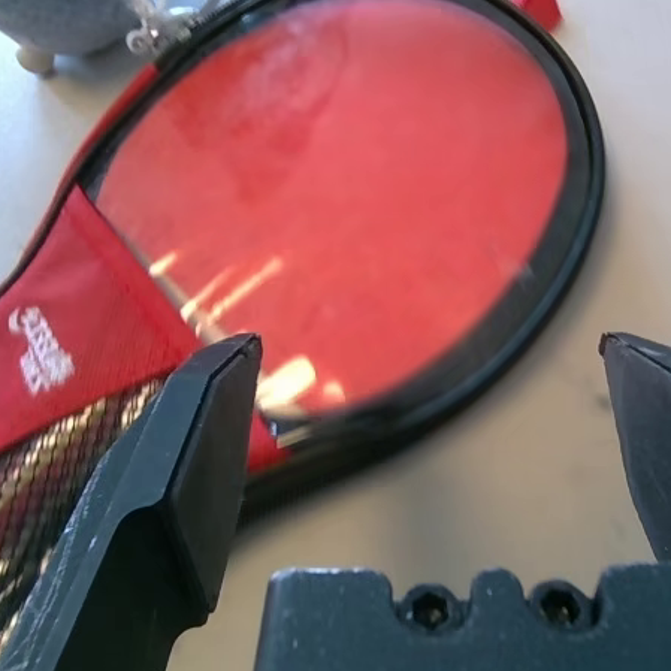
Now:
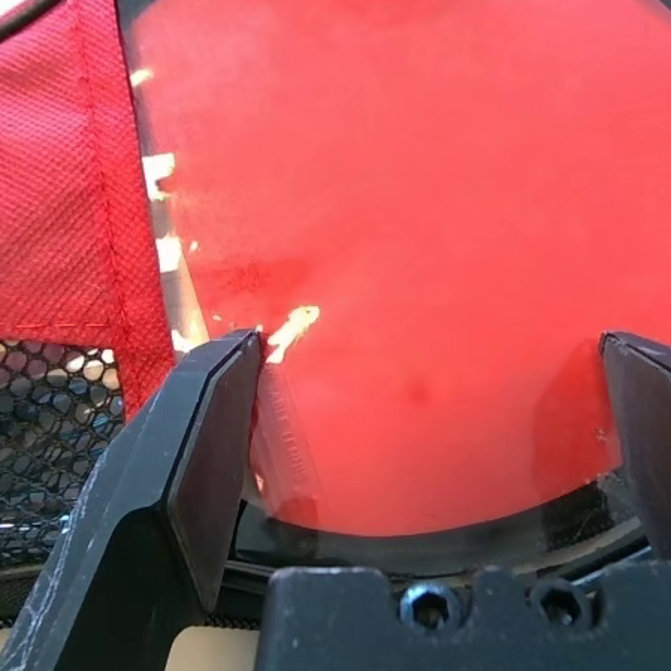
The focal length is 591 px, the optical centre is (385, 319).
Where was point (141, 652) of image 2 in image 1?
on the gripper
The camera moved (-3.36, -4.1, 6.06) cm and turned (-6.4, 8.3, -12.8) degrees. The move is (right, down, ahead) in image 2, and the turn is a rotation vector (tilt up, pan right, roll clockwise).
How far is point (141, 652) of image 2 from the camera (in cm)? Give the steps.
Match in image 1: it moves with the camera, so can't triangulate
Depth ≈ 7.2 cm
